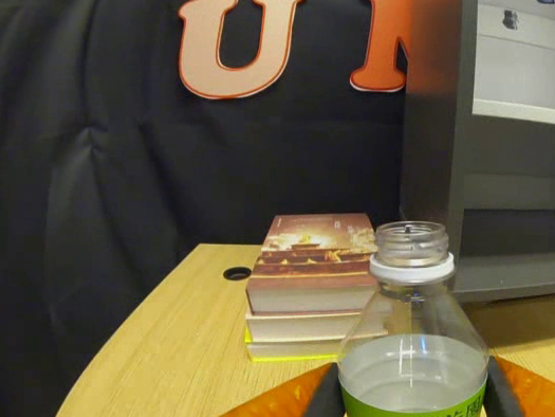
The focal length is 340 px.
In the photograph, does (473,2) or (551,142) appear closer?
(473,2)

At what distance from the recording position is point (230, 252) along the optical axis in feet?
2.597

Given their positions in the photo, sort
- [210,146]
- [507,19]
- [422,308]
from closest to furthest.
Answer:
[422,308] < [507,19] < [210,146]

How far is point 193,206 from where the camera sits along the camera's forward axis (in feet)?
2.848

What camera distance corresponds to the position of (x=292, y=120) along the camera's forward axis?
727 mm

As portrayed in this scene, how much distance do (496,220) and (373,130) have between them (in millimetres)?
340

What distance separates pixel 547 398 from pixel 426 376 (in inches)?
1.82

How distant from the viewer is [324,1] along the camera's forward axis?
2.078ft

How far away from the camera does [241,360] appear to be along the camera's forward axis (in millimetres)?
413

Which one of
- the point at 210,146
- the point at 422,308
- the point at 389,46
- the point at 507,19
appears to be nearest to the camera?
the point at 422,308

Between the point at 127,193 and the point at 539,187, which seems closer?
the point at 539,187

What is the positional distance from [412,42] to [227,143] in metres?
0.476

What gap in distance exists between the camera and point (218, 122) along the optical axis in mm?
780

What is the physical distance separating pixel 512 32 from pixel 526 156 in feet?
0.885

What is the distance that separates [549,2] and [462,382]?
736 millimetres

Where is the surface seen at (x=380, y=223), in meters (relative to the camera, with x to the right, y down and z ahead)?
(0.228, 0.039, 0.728)

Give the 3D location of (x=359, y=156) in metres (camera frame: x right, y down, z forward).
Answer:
(0.172, -0.127, 0.698)

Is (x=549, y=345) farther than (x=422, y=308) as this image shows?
Yes

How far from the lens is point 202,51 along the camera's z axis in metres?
0.740

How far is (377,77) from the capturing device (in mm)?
632

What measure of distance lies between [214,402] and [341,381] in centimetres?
30.2

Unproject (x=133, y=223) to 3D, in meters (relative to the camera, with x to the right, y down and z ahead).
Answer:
(-0.416, 0.044, 0.897)

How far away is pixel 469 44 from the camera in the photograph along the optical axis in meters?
0.232
